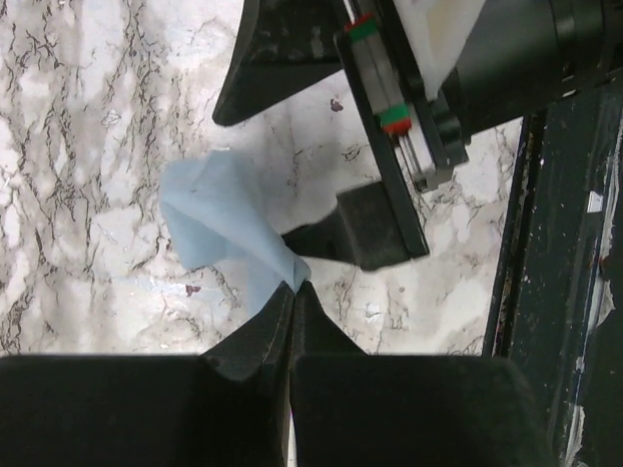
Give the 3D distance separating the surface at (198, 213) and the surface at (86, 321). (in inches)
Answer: 4.8 inches
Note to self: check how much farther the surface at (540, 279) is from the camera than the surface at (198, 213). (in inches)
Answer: 4.5 inches
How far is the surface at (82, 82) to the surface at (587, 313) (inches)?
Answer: 15.2 inches
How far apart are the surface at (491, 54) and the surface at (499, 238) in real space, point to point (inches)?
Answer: 8.0 inches
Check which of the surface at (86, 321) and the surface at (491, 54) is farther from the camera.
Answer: the surface at (86, 321)
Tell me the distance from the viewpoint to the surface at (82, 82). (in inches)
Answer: 9.3 inches
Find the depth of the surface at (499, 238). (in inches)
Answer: 11.2 inches
